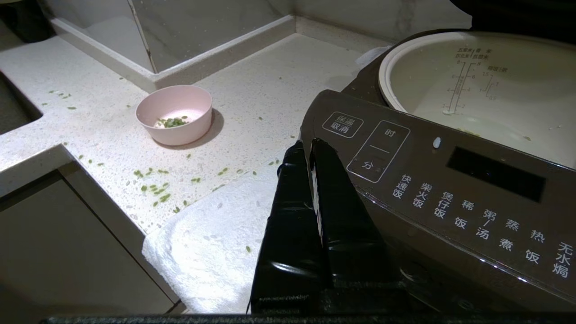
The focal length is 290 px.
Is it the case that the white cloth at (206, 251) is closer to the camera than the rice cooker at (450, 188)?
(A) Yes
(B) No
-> (B) No
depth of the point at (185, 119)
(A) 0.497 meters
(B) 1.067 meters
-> (A) 0.497 meters
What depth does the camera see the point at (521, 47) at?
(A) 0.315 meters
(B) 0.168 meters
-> (A) 0.315 meters
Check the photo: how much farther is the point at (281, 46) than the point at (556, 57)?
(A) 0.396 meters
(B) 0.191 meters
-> (A) 0.396 meters
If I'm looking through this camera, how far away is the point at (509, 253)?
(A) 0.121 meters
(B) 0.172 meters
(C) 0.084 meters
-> (A) 0.121 meters
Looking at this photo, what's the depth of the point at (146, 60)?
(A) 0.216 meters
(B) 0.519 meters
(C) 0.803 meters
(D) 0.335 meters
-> (B) 0.519 meters
